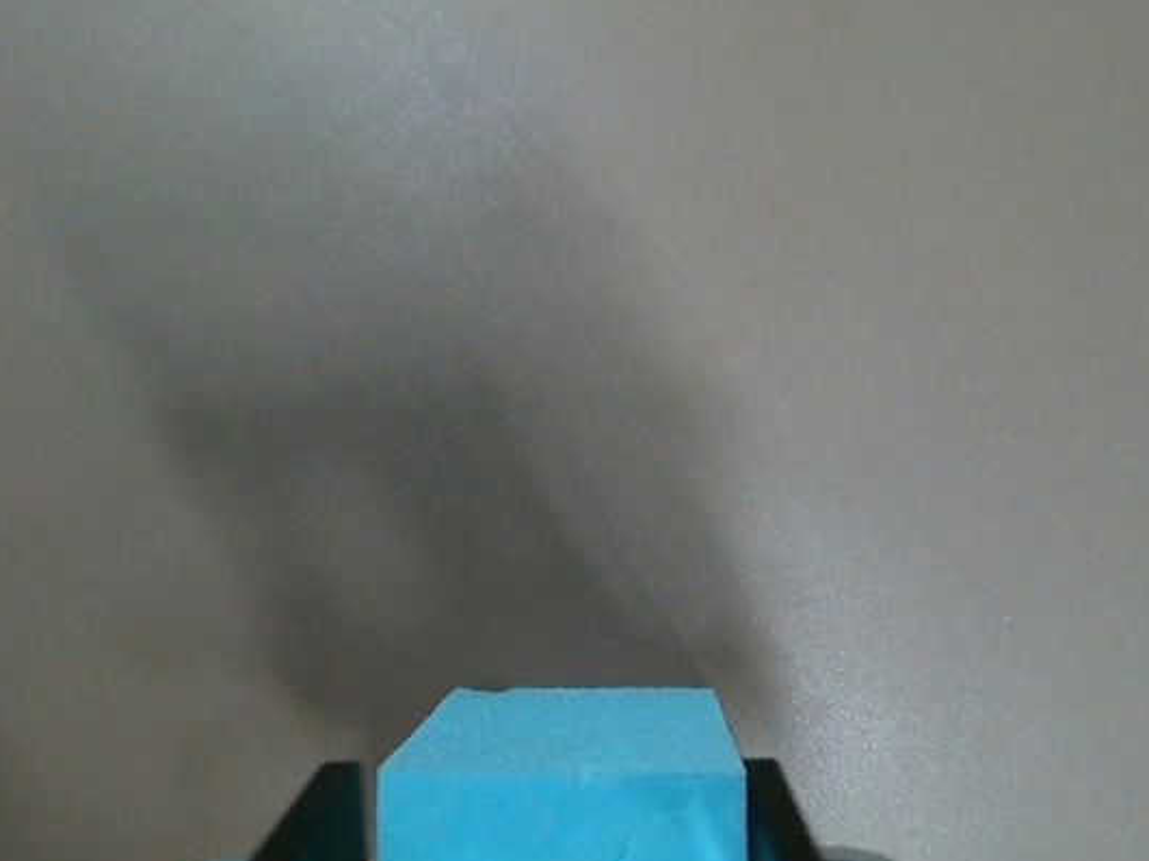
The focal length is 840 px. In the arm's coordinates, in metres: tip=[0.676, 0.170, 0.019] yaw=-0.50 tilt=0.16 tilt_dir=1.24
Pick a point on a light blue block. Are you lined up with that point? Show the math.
Light blue block: pixel (561, 842)
Spot straight below the gripper: (551, 786)
Error right in the image ≈ 0.005 m
Error up in the image ≈ 0.005 m (as if seen from straight overhead; perspective puts the point's pixel below the landing spot)
Image right, in the arm's axes = (cos(yaw), sin(yaw)) = (cos(-0.50), sin(-0.50)) = (0.878, -0.479)
Image up, in the arm's axes = (-sin(yaw), cos(yaw)) = (0.479, 0.878)
Move = error right × image right + error up × image up = 0.005 × (0.878, -0.479) + 0.005 × (0.479, 0.878) = (0.007, 0.002) m
New position = tip + move = (0.676, 0.170) + (0.007, 0.002) = (0.683, 0.172) m
Length of the move = √(0.007² + 0.002²) = 0.007 m
Lined up (within 0.02 m)? 0.007 < 0.02, so yes
